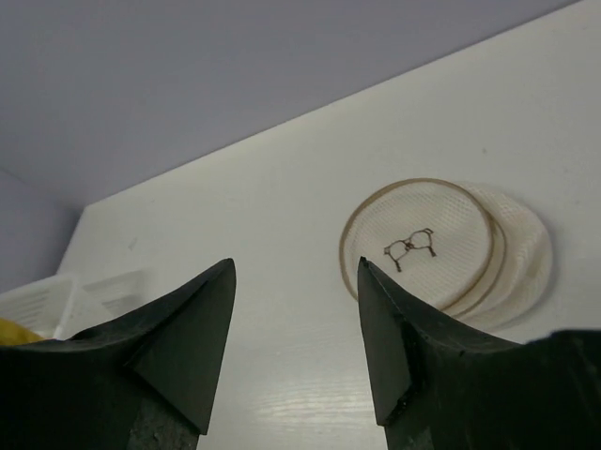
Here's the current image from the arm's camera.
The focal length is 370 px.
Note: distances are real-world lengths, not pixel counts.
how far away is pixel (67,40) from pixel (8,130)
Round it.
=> 29 centimetres
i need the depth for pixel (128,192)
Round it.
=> 84 centimetres
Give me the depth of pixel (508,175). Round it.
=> 41 centimetres
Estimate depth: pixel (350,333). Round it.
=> 41 centimetres
